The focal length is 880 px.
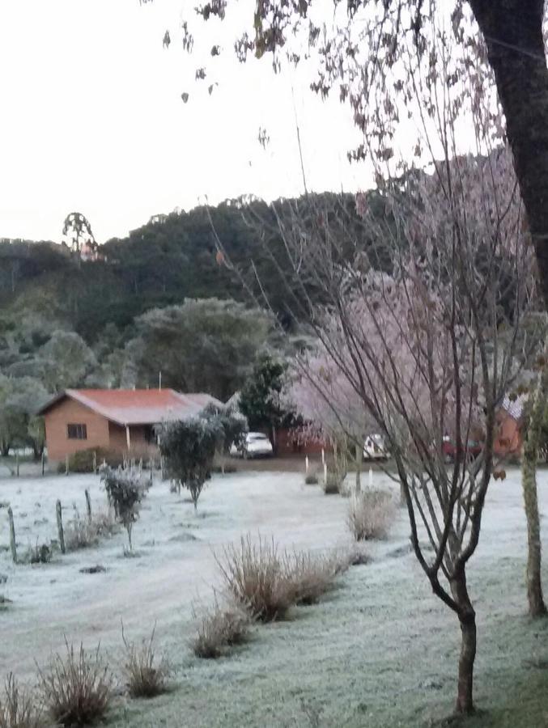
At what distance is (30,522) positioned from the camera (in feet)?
59.1

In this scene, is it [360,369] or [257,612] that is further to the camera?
[257,612]

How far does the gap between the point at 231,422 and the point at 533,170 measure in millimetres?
23791

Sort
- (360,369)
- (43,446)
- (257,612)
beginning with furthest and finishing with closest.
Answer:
(43,446)
(257,612)
(360,369)

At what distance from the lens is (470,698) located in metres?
4.73

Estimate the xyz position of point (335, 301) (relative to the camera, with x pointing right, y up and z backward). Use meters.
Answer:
(0.33, 0.34, -4.70)

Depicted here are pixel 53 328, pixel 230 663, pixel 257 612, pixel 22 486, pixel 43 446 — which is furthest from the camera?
pixel 53 328

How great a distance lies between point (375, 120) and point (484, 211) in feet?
2.71

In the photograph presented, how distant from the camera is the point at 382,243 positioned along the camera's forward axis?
5.17 m

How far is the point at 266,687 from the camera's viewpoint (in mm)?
5887

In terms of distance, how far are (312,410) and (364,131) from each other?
1582cm

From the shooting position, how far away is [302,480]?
2653 centimetres

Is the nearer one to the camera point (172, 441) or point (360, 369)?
point (360, 369)

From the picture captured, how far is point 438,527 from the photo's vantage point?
504cm

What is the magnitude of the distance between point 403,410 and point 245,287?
1.42 metres

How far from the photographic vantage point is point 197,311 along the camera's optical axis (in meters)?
42.8

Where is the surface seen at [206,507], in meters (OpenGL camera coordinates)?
(-1.57, -3.37, -20.61)

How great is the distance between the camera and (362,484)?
2312 cm

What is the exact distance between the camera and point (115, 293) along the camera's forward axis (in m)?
51.2

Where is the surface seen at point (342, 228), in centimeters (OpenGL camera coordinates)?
(39, 78, -504)

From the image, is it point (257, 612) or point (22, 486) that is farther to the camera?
point (22, 486)

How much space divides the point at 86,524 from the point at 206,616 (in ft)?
27.7

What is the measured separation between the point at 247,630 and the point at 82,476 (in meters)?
22.3
